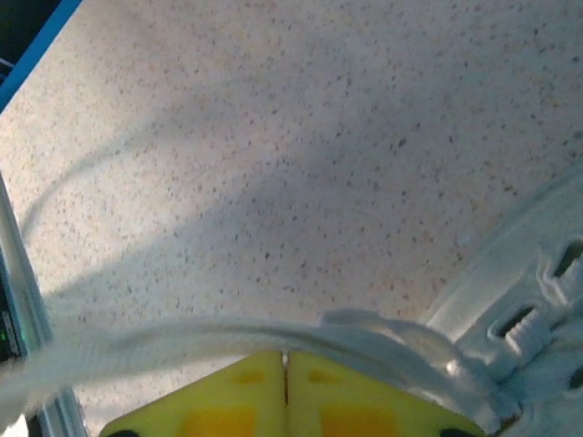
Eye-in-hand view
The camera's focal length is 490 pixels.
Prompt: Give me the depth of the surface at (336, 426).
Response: That's 7.1 cm.

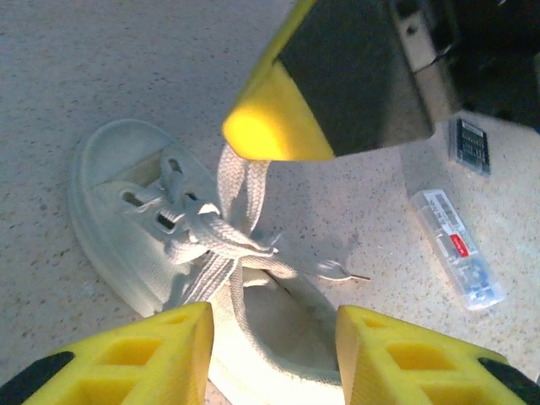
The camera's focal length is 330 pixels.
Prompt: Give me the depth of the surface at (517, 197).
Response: That's 42.5 cm.

